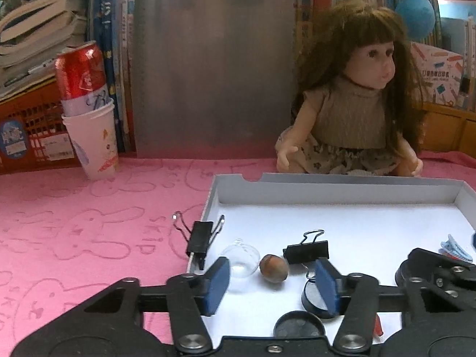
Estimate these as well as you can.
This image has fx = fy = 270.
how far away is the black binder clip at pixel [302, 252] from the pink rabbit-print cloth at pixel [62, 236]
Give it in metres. 0.250 m
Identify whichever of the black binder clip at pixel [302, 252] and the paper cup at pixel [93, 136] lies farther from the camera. The paper cup
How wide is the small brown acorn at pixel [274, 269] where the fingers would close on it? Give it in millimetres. 23 mm
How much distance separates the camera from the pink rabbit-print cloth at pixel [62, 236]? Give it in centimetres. 22.4 cm
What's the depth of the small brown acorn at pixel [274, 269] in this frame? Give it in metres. 0.194 m
